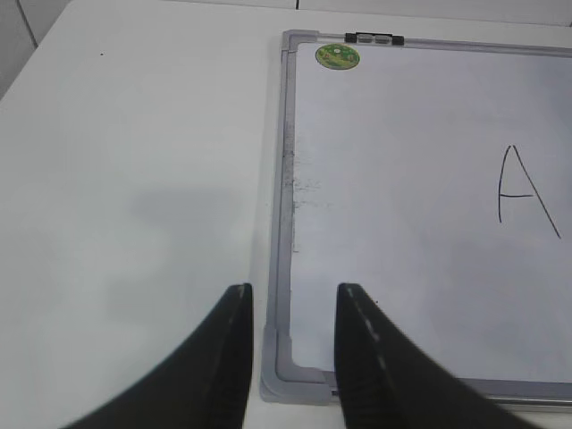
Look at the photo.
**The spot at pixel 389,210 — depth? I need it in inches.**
15.9 inches

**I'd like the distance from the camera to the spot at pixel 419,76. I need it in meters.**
0.535 meters

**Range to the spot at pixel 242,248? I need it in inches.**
14.9 inches

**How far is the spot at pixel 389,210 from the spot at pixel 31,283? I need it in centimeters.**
30.5 centimeters

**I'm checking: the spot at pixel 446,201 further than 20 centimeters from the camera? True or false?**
true

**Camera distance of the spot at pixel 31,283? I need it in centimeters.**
34.8 centimeters

